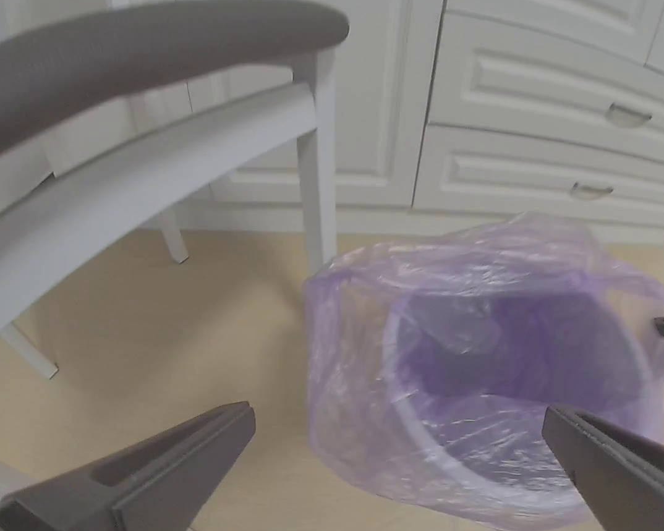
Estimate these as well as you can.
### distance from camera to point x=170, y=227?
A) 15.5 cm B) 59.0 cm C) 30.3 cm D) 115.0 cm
B

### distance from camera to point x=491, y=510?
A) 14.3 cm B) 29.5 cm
A

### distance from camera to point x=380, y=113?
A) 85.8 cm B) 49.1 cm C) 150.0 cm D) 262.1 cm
B

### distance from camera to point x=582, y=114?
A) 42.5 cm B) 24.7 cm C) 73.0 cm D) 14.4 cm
A

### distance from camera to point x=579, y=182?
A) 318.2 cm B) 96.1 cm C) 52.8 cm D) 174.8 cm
C

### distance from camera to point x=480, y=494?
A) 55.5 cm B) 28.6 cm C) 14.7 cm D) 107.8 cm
C

